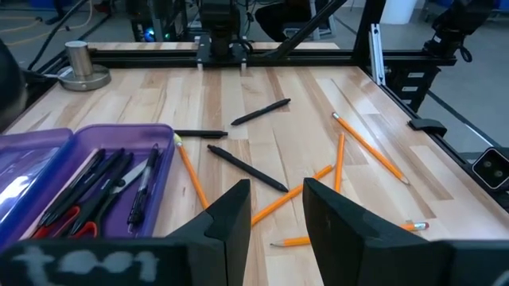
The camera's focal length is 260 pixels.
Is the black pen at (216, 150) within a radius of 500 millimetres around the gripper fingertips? yep
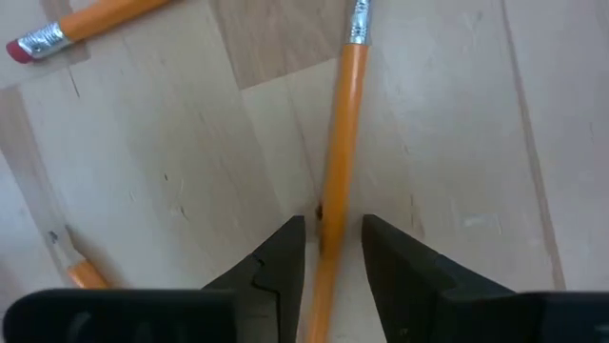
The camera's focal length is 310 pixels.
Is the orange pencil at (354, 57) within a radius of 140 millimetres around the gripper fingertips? yep
